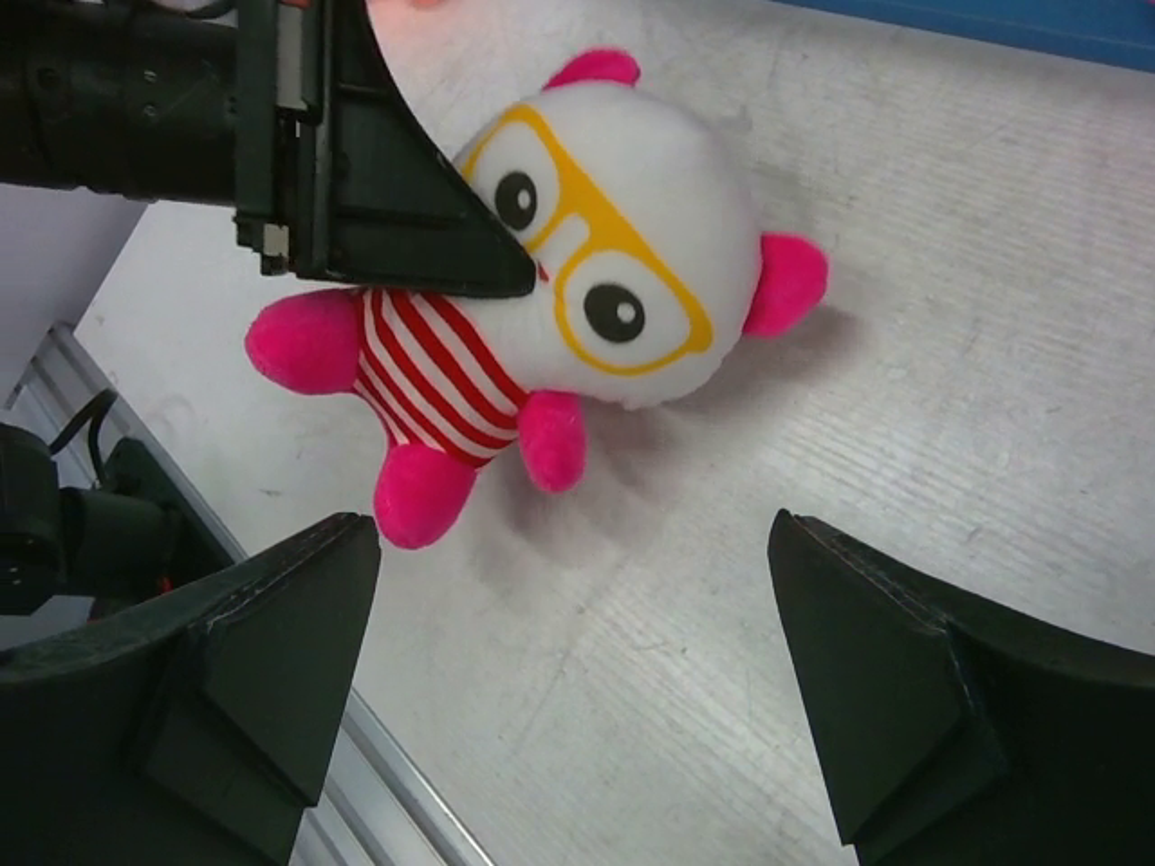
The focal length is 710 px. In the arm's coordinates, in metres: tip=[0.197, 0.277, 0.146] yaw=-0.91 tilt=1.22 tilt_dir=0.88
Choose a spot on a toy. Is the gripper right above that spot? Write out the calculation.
Toy: at (610, 184)
Where the gripper would land: (757, 576)
Offset right in the picture ≈ -0.013 m
Offset up in the picture ≈ 0.119 m
Picture right, in the arm's axes = (cos(yaw), sin(yaw)) = (cos(-0.91), sin(-0.91)) = (0.614, -0.790)
Picture up, in the arm's axes = (-sin(yaw), cos(yaw)) = (0.790, 0.614)
Move = offset right * picture right + offset up * picture up = -0.013 * (0.614, -0.790) + 0.119 * (0.790, 0.614) = (0.086, 0.083) m
New position = tip + move = (0.197, 0.277) + (0.086, 0.083) = (0.283, 0.360) m
Distance to move = sqrt(0.086^2 + 0.083^2) = 0.120 m
Lined up (within 0.02 m)? 0.120 >= 0.02, so no
